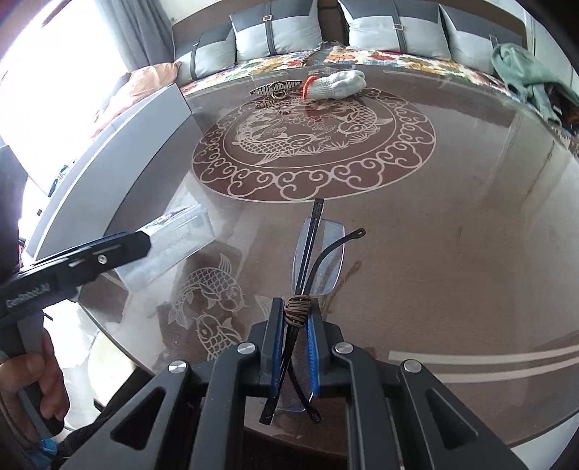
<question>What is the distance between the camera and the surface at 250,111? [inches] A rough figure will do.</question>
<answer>14 in</answer>
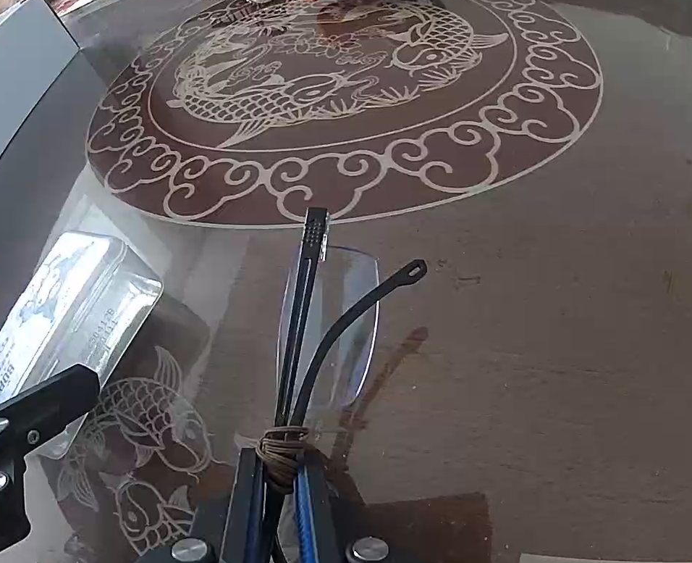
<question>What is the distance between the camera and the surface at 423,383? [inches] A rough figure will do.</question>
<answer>6 in</answer>
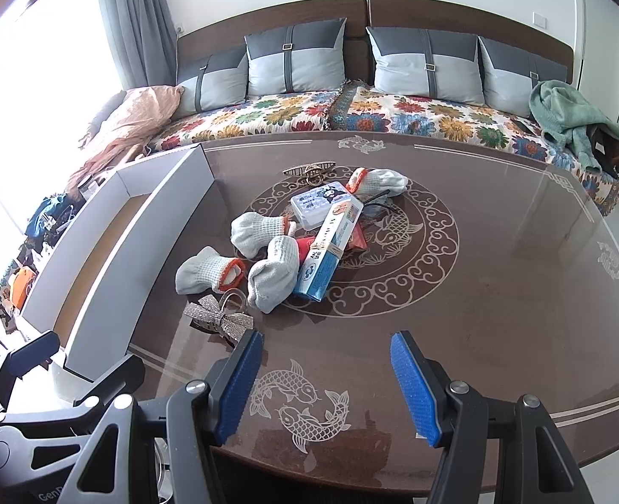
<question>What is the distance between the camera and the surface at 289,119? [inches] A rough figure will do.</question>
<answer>37 in</answer>
